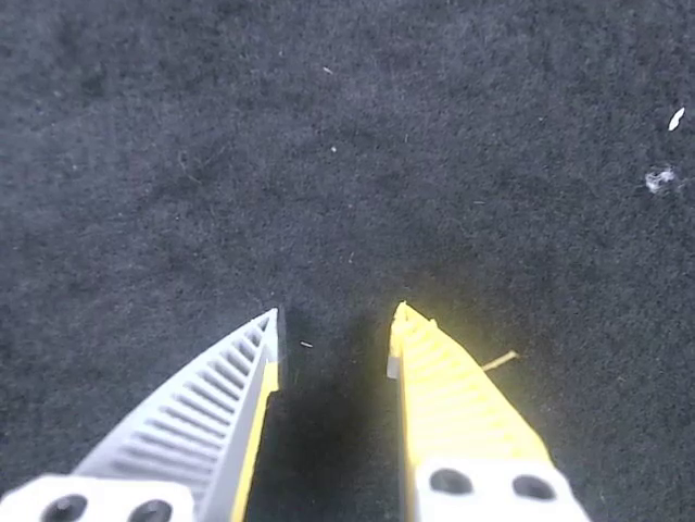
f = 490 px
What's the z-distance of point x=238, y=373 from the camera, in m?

0.096 m

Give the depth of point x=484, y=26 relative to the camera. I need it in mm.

131 mm

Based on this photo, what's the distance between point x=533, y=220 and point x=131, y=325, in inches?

4.3 in

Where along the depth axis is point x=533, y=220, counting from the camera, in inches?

5.5 in

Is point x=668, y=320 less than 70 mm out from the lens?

No

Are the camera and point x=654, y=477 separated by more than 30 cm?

No

